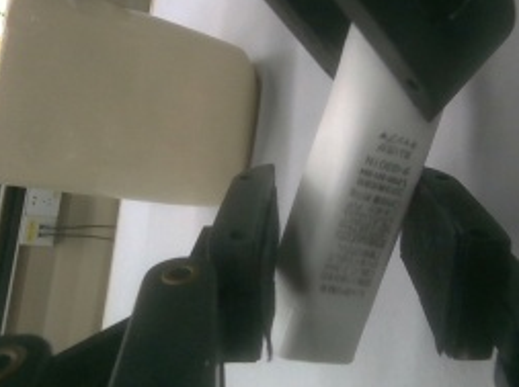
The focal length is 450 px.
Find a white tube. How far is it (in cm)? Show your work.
Position in the image: (374, 138)
Edges: (301, 186), (400, 219)
Size in the image = √((400 - 301)² + (219 - 186)²) = 104 px
Actual size ≈ 2.2 cm
Depth = focal length · actual size / size in the image = 450 · 2.2 / 104 = 9.5 cm
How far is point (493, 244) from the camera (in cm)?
6.9
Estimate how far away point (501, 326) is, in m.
0.069
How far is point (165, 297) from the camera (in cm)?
6.4
